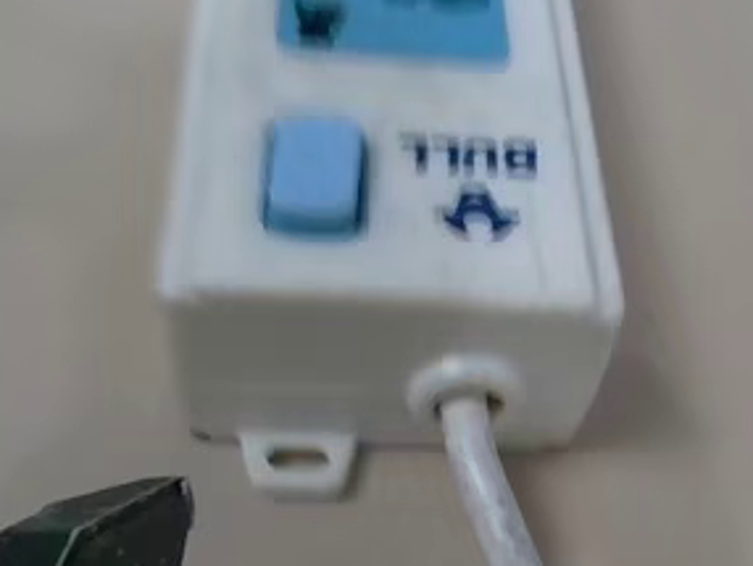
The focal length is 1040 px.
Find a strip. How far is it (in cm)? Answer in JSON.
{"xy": [390, 93], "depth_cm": 14.5}
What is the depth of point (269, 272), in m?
0.124
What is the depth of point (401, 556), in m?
0.146
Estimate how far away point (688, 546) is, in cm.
15.1
